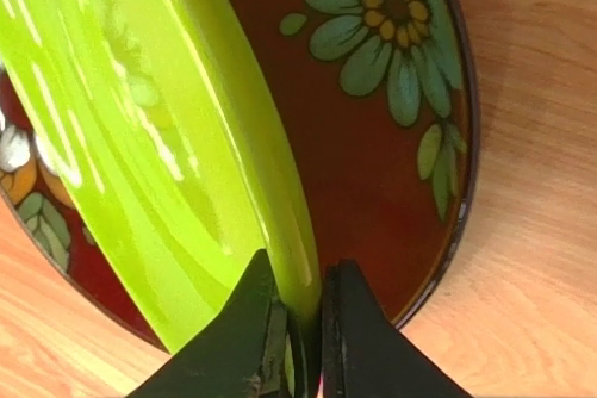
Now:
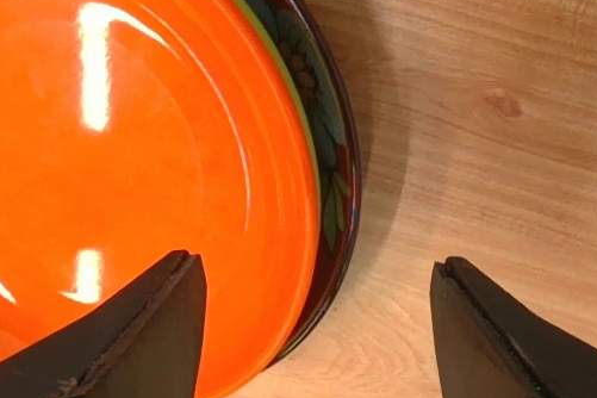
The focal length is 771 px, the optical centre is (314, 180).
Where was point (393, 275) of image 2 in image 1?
[517, 257]
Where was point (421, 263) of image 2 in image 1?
[551, 244]
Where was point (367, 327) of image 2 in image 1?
[485, 317]
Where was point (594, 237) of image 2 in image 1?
out of view
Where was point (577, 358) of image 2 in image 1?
on the gripper
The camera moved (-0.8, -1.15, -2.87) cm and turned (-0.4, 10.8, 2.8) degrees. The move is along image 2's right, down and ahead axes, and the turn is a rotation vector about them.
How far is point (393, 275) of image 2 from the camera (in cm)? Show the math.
Same point in image 1: (517, 257)
Lens distortion: small
Without the rotation = (517, 257) rotated by (0.4, -10.8, -2.8) degrees = (370, 243)
Disparity in y = 243 - 275 = -32 px
Pixels from centre = 243 - 180 = 63 px
Depth = (focal length · move down - pixels from centre · move ahead) / disparity = (771 · (-1.15) - 63 · (-2.87)) / (-32) = (-886.65 - (-180.81)) / (-32) = -705.84 / (-32) = 22.1 cm
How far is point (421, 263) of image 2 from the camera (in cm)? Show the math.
Same point in image 1: (551, 244)
Lens distortion: small
Without the rotation = (551, 244) rotated by (0.4, -10.8, -2.8) degrees = (401, 228)
Disparity in y = 228 - 263 = -35 px
Pixels from centre = 228 - 180 = 48 px
Depth = (focal length · move down - pixels from centre · move ahead) / disparity = (771 · (-1.15) - 48 · (-2.87)) / (-35) = (-886.65 - (-137.76)) / (-35) = -748.89 / (-35) = 21.4 cm
